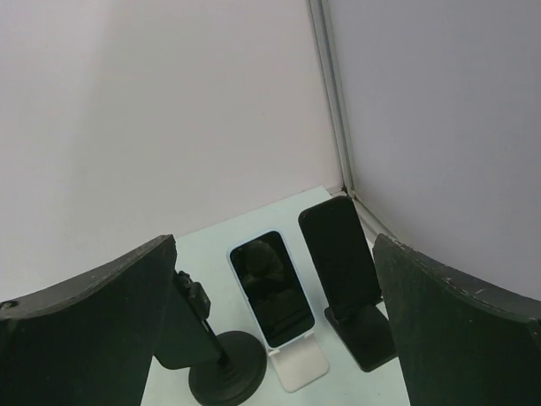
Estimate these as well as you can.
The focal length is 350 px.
depth from camera for the spot at pixel (263, 274)
(Unit: millimetres) -> around 427 mm
Give me the depth of the white stand. (Unit: millimetres) -> around 451 mm
